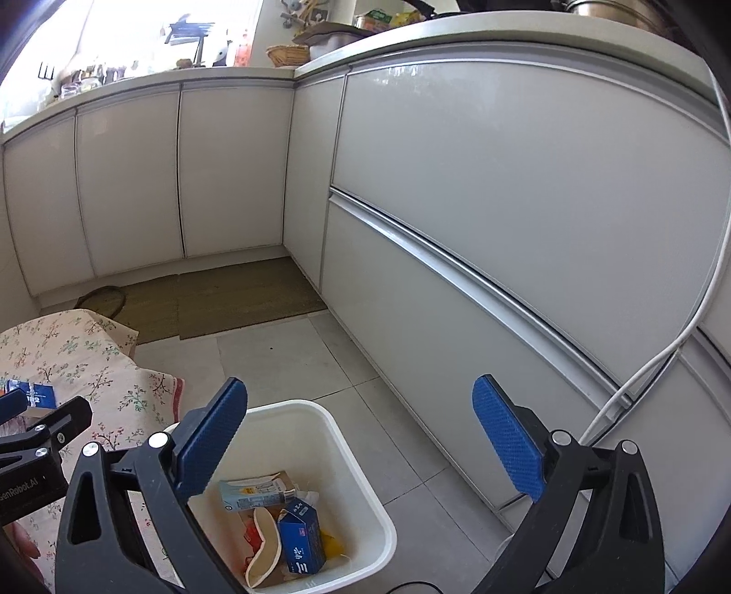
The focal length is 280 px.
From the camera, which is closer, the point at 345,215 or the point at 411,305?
the point at 411,305

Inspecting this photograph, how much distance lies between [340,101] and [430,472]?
2.847 feet

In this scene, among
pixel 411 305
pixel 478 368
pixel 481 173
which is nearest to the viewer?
pixel 481 173

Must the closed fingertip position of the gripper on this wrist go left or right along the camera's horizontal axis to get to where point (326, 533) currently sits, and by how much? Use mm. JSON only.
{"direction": "left", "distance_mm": 56}

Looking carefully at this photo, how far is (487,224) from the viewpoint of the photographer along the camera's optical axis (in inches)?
12.81

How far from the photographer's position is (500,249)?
1.038 feet

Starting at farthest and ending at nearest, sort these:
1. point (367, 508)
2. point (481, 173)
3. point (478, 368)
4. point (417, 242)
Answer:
point (417, 242) → point (478, 368) → point (481, 173) → point (367, 508)

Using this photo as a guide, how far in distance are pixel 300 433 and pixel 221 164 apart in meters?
0.884

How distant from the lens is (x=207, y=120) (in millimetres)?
678

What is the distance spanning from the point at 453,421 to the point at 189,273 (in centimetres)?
104.7

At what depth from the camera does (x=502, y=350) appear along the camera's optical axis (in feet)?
1.096

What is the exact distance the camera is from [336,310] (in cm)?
76.8

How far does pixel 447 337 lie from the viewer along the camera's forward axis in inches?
16.58

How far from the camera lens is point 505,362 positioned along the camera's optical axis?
33.0 cm

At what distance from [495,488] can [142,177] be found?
123.3 centimetres

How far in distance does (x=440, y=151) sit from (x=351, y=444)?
0.574 meters

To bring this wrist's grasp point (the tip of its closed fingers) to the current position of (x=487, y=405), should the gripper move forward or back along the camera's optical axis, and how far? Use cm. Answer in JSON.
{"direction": "back", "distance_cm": 4.0}

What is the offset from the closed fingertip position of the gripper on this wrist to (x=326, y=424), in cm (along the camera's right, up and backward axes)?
(-4.0, -10.7, -17.9)

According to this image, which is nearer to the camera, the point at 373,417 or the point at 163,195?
the point at 373,417

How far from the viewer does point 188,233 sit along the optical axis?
86.9 centimetres

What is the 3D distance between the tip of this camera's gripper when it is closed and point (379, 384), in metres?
0.598

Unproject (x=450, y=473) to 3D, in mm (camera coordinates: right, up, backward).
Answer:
(195, -368, -502)

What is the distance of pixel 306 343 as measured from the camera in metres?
0.784

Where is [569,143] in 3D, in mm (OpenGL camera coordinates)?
(222, 168, -200)

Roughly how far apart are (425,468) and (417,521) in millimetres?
126

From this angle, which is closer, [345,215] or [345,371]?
[345,215]

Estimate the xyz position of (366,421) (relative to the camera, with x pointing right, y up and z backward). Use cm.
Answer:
(1.5, -27.1, -60.0)
